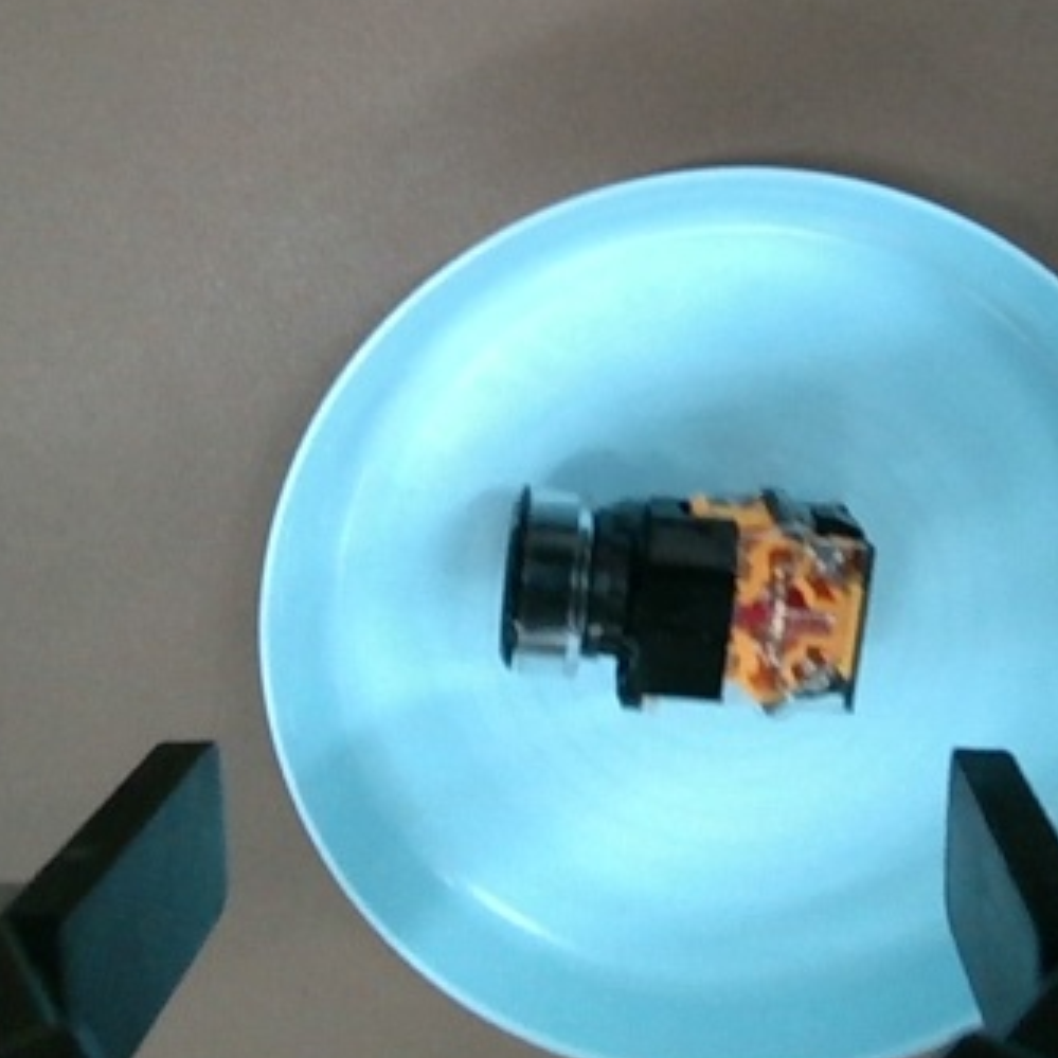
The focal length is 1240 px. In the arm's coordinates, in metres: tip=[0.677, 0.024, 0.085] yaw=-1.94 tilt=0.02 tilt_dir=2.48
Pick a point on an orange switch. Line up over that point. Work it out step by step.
Orange switch: pixel (697, 602)
Where the gripper would land: (607, 652)
Gap right in the picture ≈ 0.017 m
Gap up in the picture ≈ 0.010 m
Picture right, in the arm's axes = (cos(yaw), sin(yaw)) = (cos(-1.94), sin(-1.94)) = (-0.361, -0.933)
Picture up, in the arm's axes = (-sin(yaw), cos(yaw)) = (0.933, -0.361)
Move = gap right × picture right + gap up × picture up = 0.017 × (-0.361, -0.933) + 0.010 × (0.933, -0.361) = (0.003, -0.019) m
Goal = tip + move = (0.677, 0.024) + (0.003, -0.019) = (0.680, 0.005) m
Distance to move = √(0.003² + (-0.019)²) = 0.019 m
Lined up already (within 0.02 m)? 0.019 < 0.02, so yes
